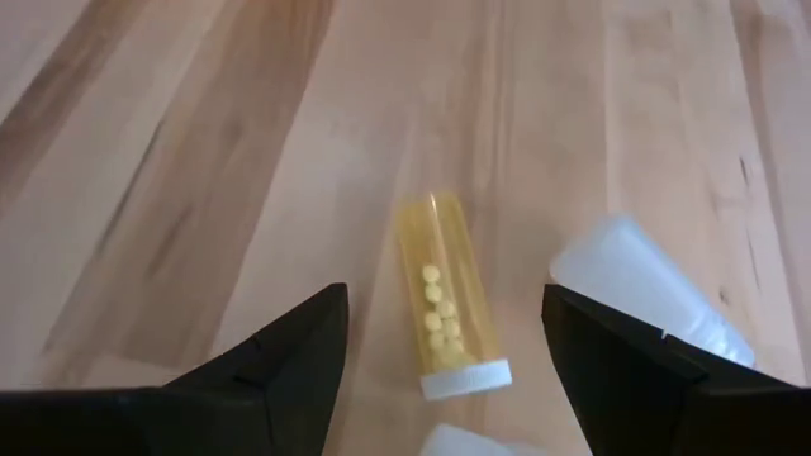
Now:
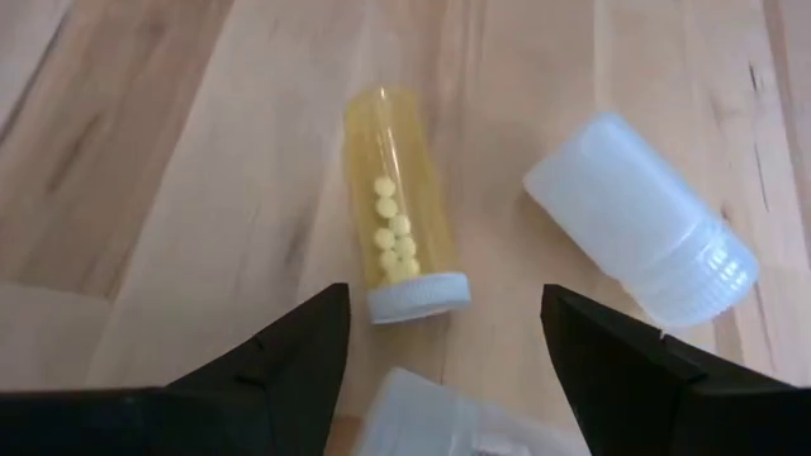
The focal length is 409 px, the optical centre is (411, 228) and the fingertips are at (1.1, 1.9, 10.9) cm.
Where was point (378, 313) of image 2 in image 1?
[430, 392]
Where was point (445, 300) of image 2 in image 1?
[490, 384]
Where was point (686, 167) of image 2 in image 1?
[688, 258]
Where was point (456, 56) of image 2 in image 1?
[489, 150]
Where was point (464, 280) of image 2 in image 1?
[506, 365]
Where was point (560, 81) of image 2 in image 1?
[578, 173]
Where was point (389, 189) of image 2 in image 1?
[434, 275]
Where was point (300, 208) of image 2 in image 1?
[359, 289]
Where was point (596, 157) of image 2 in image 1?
[611, 255]
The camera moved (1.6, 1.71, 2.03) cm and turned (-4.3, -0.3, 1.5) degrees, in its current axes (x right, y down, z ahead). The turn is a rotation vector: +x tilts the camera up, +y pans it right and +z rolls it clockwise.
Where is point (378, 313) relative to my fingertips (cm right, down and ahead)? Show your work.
Match in image 1: (430, 392)
Lens distortion: small
Without the rotation = (430, 392) rotated by (4.3, 0.3, -1.5) degrees = (435, 357)
Disparity in x = 435 − 378 = 57 px
Pixels from centre = 435 − 411 = 24 px
Depth = (focal length × move right − pixels from centre × move ahead) ÷ disparity = (409 × 1.6 − 24 × 2.03) ÷ 57 = (654.4 − 48.72) ÷ 57 = 605.68 ÷ 57 = 10.6 cm
Right of the camera = (x − centre x) × depth ÷ focal length = (378 − 411) × 10.6 ÷ 409 = -0.9 cm
Down from the camera = (y − centre y) × depth ÷ focal length = (313 − 228) × 10.6 ÷ 409 = 2.2 cm
From the fingertips = (right, down, depth) − fingertips = (-0.9, 2.2, 10.6) − (1.1, 1.9, 10.9) = (-2.0, 0.3, -0.3) cm
Between the fingers? yes
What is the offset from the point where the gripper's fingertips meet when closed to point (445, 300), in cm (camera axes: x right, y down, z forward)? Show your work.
Match in image 1: (490, 384)
Lens distortion: small
Without the rotation = (490, 384) rotated by (4.3, 0.3, -1.5) degrees = (494, 348)
Disparity in x = 494 − 445 = 49 px
Pixels from centre = 494 − 411 = 83 px
Depth = (focal length × move right − pixels from centre × move ahead) ÷ disparity = (409 × 1.6 − 83 × 2.03) ÷ 49 = (654.4 − 168.49) ÷ 49 = 485.91 ÷ 49 = 9.9 cm
Right of the camera = (x − centre x) × depth ÷ focal length = (445 − 411) × 9.9 ÷ 409 = 0.8 cm
Down from the camera = (y − centre y) × depth ÷ focal length = (300 − 228) × 9.9 ÷ 409 = 1.7 cm
From the fingertips = (right, down, depth) − fingertips = (0.8, 1.7, 9.9) − (1.1, 1.9, 10.9) = (-0.3, -0.2, -1.0) cm
Between the fingers? yes
